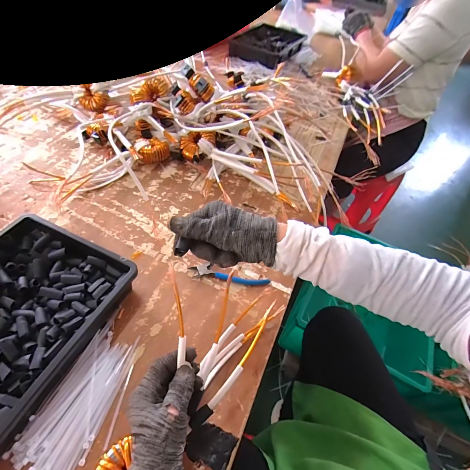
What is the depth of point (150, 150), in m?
0.67
